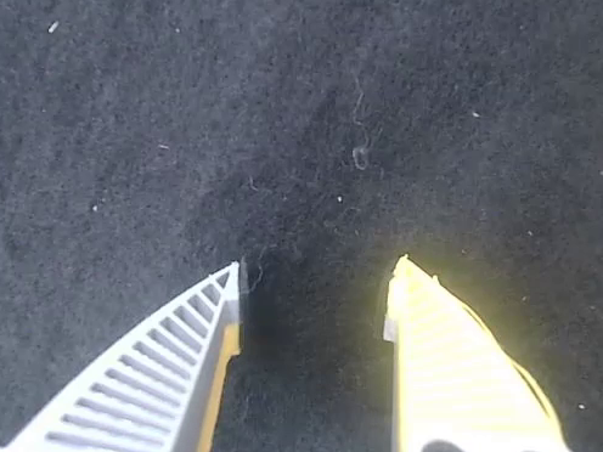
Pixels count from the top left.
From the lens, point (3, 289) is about one hundred forty-eight millimetres away.
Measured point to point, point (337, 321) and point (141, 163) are sixty-five millimetres apart.
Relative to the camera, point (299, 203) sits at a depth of one hundred thirty-nine millimetres.
